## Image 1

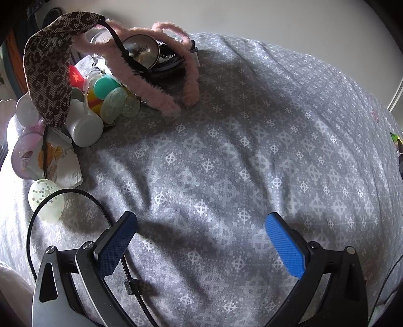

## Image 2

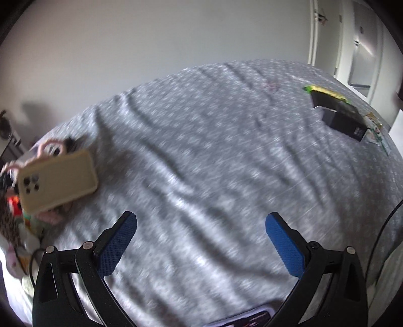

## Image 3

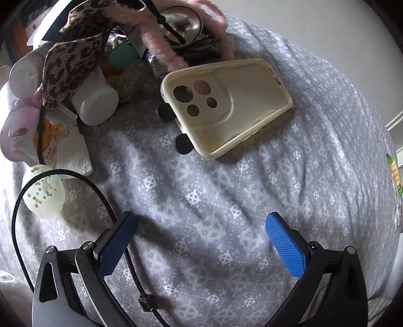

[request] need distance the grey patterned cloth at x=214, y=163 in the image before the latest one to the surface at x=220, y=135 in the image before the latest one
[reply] 55 millimeters
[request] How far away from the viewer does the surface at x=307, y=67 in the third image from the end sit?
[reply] 275 millimeters
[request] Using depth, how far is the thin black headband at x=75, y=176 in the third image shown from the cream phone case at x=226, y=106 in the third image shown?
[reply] 155 millimeters
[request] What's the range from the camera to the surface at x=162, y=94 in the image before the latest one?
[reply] 379 millimeters
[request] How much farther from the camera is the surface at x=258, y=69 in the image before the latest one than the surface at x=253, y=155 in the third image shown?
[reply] 251 millimeters
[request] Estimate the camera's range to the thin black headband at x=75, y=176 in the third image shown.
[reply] 101 millimeters
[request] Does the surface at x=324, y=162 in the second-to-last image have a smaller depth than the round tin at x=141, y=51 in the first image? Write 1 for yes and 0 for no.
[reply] 0
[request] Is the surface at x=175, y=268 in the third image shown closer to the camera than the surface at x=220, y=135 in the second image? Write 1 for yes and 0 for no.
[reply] 1
